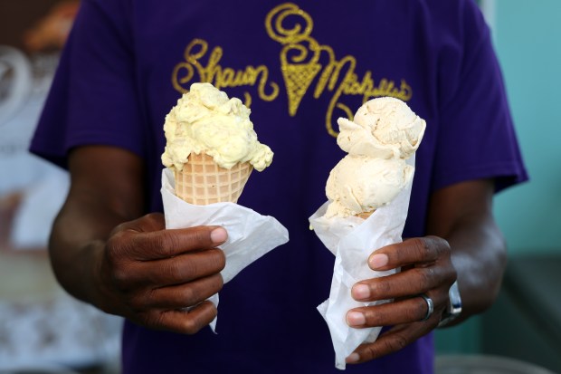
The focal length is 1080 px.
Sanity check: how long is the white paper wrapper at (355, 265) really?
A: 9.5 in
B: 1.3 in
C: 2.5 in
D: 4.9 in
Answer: A: 9.5 in
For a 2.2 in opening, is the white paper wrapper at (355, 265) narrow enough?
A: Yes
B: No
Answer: B: No
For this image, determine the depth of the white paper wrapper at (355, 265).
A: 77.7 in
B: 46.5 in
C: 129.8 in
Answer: B: 46.5 in
